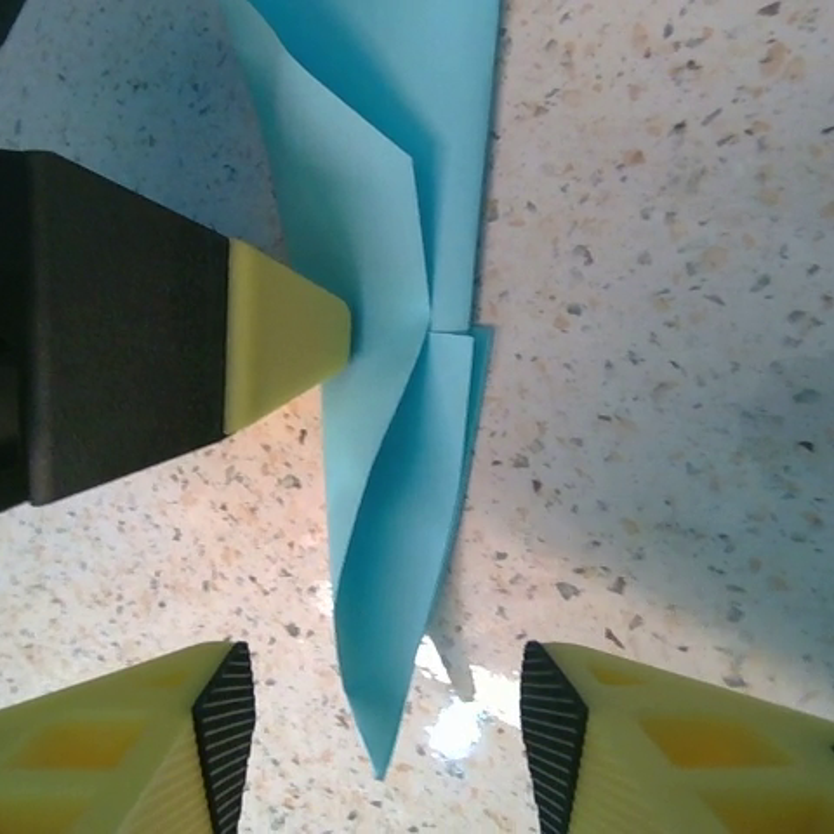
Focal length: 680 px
To face the light-blue paper sheet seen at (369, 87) head-on, the hand should translate 0 cm left and 7 cm up.
In camera coordinates, the light-blue paper sheet has a depth of 16 cm.
